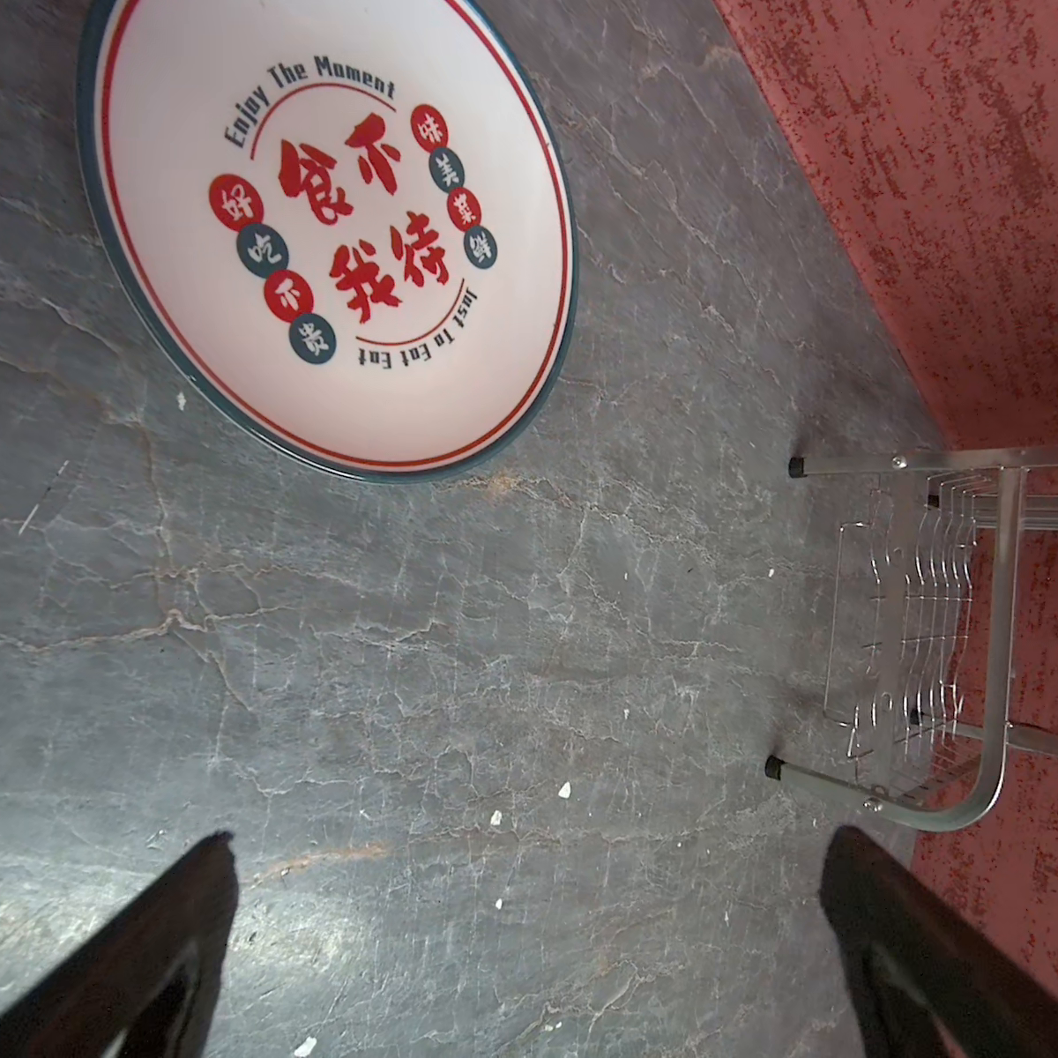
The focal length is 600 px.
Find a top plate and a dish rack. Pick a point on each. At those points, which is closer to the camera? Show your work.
Top plate: at (328, 189), depth ≈ 23.7 cm
Dish rack: at (921, 755), depth ≈ 70.4 cm
Compare the depths: 23.7 < 70.4
Closer: top plate
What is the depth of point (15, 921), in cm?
19.0
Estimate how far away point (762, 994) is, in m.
0.49
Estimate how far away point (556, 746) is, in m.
0.34
